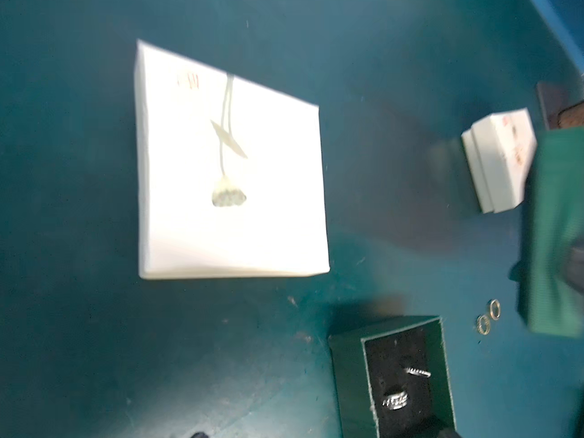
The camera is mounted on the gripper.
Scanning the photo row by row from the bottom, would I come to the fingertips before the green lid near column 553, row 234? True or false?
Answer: True.
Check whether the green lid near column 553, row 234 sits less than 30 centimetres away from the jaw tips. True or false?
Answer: True.
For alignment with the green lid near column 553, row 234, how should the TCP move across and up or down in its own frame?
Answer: Right 9.6 centimetres, up 3.9 centimetres.
